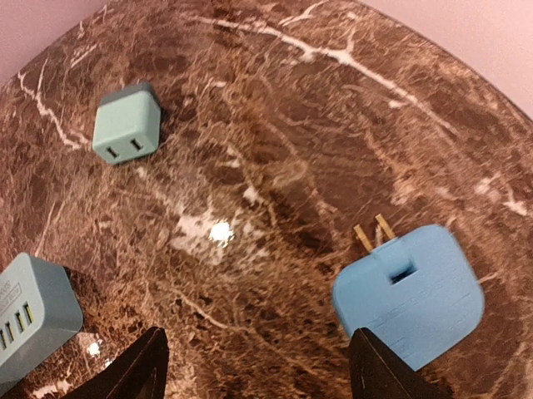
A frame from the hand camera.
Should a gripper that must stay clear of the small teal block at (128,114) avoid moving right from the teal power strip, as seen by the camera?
Yes.
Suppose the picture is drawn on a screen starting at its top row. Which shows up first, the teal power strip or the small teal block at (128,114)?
The small teal block.
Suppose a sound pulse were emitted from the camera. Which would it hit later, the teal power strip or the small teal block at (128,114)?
The small teal block.
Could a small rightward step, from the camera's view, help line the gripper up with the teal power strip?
No.
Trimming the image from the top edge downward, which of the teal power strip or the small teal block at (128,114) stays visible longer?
The teal power strip.
